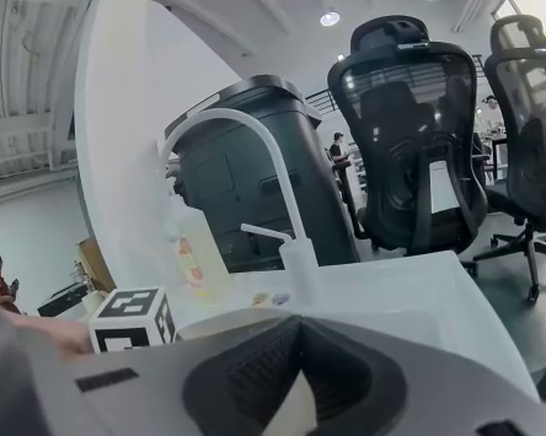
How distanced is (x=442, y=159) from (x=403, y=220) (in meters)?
0.24

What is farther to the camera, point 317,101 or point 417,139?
point 317,101

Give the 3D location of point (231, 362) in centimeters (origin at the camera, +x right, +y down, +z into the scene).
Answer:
(-1.8, 5.5, 6.1)

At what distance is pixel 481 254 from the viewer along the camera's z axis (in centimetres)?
62.5

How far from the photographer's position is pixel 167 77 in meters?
1.59

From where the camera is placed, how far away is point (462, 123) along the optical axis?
1.258 feet

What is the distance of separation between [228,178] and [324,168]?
31.1 cm

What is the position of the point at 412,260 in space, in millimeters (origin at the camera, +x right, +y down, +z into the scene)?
(241, 75, 261)

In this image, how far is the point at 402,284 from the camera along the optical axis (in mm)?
236

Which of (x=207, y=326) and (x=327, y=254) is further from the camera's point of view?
(x=327, y=254)

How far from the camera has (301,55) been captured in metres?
4.09

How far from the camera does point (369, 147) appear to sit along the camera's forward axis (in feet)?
1.72

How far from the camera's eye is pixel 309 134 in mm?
559

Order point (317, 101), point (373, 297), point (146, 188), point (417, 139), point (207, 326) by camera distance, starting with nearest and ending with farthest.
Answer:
point (373, 297) < point (207, 326) < point (417, 139) < point (146, 188) < point (317, 101)

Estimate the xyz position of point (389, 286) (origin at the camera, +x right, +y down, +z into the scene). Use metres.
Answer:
(0.183, 0.111, 0.247)

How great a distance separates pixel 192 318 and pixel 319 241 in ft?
1.33

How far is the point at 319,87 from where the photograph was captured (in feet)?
15.19

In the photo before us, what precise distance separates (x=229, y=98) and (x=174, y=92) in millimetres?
1705

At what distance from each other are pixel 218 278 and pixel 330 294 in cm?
26.6

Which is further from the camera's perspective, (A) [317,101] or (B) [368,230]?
(A) [317,101]

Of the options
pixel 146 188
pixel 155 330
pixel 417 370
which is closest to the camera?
pixel 417 370

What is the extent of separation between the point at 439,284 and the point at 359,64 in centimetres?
59.5

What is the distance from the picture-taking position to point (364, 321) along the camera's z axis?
0.23 meters
